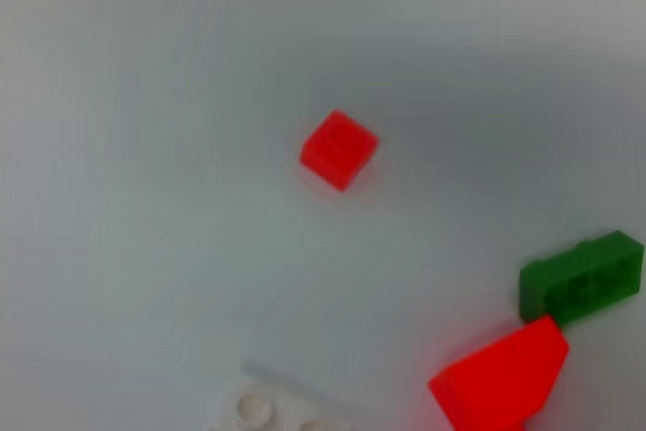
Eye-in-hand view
To fit around the green block at pixel (566, 286), the fingers should spread 1.7 centimetres.
The depth of the green block at pixel (566, 286) is 21.0 centimetres.
The length of the green block at pixel (566, 286) is about 3.4 centimetres.
